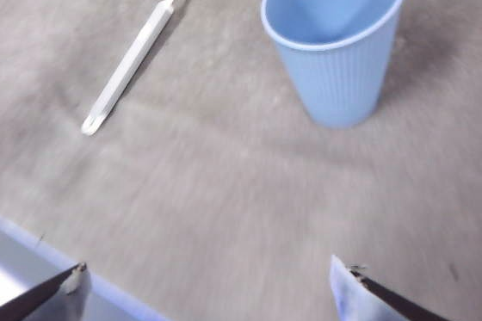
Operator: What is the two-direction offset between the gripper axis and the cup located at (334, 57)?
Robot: Go 6.9 centimetres right and 6.7 centimetres up.
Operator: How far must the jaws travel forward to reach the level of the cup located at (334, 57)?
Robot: Around 11.9 centimetres to go.
